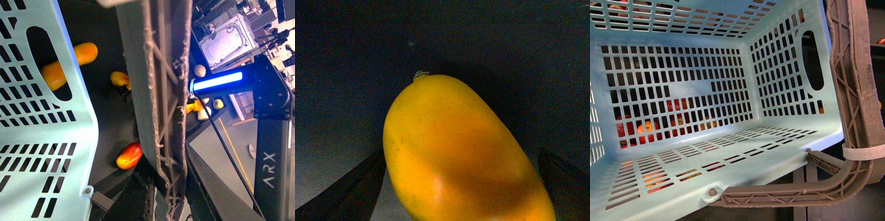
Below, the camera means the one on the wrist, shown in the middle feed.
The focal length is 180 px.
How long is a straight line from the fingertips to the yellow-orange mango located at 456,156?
1.3 inches

